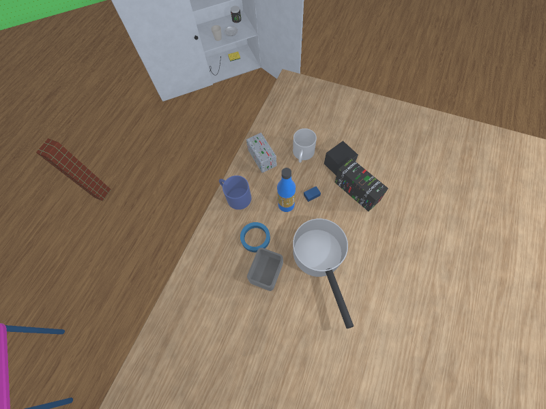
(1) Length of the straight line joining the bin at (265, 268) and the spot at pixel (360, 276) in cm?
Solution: 31.0
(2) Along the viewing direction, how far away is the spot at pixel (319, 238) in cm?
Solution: 106.3
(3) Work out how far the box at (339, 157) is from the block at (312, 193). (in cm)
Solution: 16.4
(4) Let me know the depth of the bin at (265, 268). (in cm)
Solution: 102.8
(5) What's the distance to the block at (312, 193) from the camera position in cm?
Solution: 111.4
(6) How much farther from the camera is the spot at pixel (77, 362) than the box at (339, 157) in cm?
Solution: 67.9
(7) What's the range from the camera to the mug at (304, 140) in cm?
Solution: 122.3
